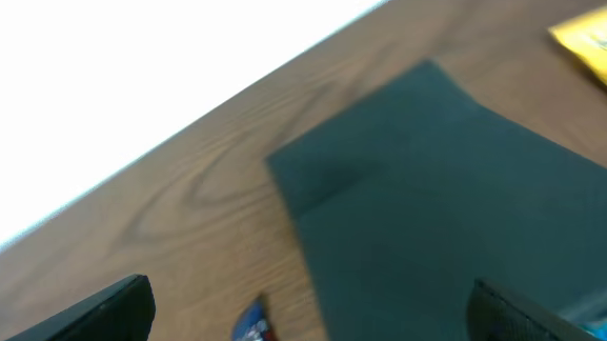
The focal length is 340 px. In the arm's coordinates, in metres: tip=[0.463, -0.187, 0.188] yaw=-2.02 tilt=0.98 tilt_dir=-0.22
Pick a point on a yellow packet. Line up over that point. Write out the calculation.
Yellow packet: at (600, 35)
Going straight down, the gripper lands at: (371, 327)
Gap right in the picture ≈ 0.196 m
Gap up in the picture ≈ 0.213 m
Picture right, in the arm's axes = (cos(yaw), sin(yaw)) = (cos(-2.02), sin(-2.02)) = (-0.434, -0.901)
Picture up, in the arm's axes = (-sin(yaw), cos(yaw)) = (0.901, -0.434)
Move = gap right × picture right + gap up × picture up = 0.196 × (-0.434, -0.901) + 0.213 × (0.901, -0.434) = (0.107, -0.269) m
Goal = tip + move = (0.463, -0.187) + (0.107, -0.269) = (0.570, -0.456) m
Length of the move = √(0.107² + (-0.269)²) = 0.289 m
Lined up before the move (within 0.02 m)? 0.289 ≥ 0.02, so no
